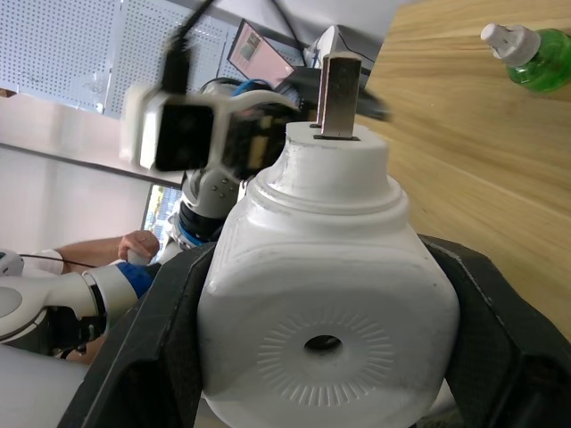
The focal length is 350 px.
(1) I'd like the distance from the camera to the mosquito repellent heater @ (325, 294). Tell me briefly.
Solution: The distance between the lens and the mosquito repellent heater @ (325, 294) is 6.9 cm.
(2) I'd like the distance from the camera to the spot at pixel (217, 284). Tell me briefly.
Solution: The distance between the lens and the spot at pixel (217, 284) is 6.8 cm.
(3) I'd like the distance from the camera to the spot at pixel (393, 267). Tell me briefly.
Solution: The distance between the lens and the spot at pixel (393, 267) is 6.8 cm.
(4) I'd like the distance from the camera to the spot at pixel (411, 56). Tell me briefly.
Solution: The distance between the lens and the spot at pixel (411, 56) is 49.8 cm.
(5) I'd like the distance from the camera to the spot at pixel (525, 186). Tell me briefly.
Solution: The distance between the lens and the spot at pixel (525, 186) is 28.8 cm.
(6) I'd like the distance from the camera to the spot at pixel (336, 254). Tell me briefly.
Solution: The distance between the lens and the spot at pixel (336, 254) is 6.8 cm.
